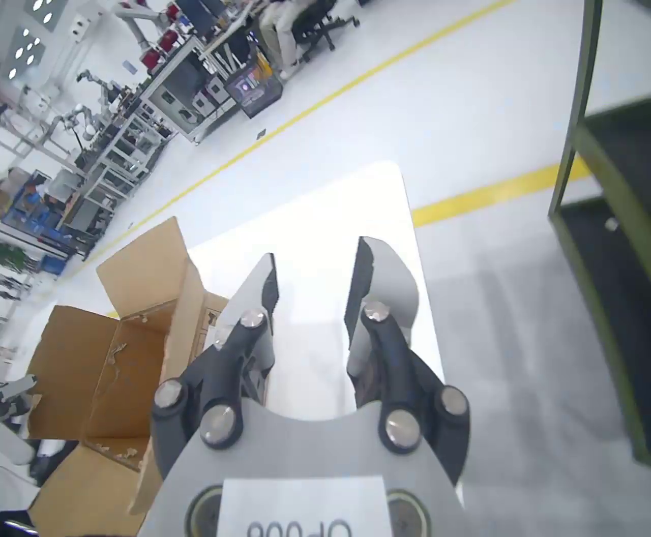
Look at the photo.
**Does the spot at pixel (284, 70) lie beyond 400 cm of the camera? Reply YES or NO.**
NO

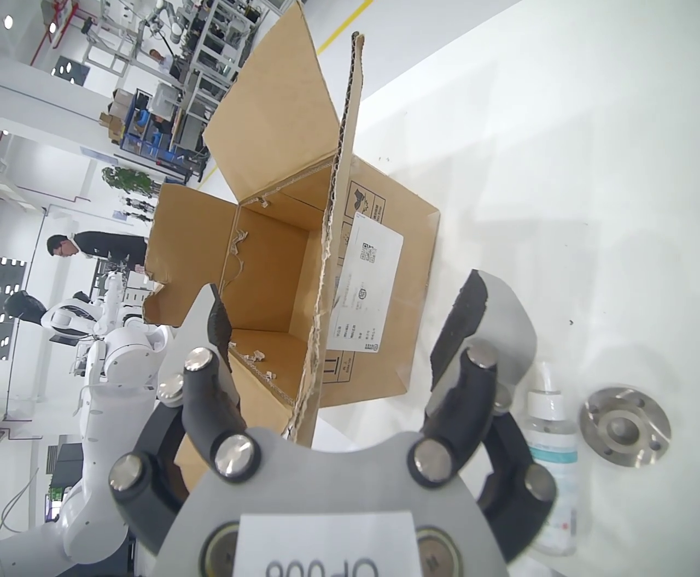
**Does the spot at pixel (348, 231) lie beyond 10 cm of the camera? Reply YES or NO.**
YES

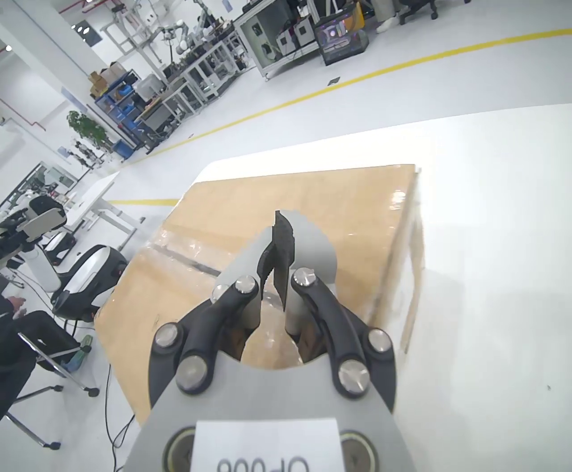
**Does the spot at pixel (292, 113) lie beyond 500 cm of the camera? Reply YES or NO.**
NO

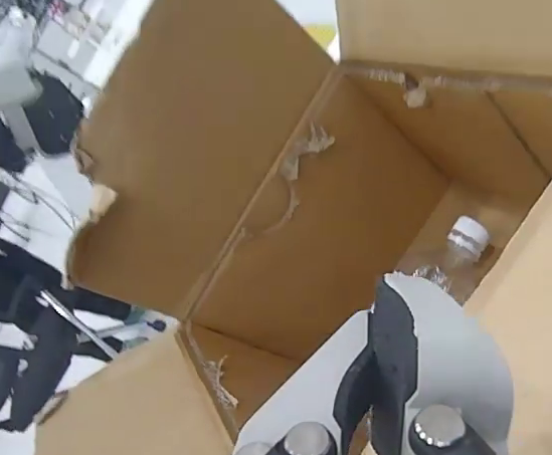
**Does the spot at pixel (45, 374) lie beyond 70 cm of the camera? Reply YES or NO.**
YES

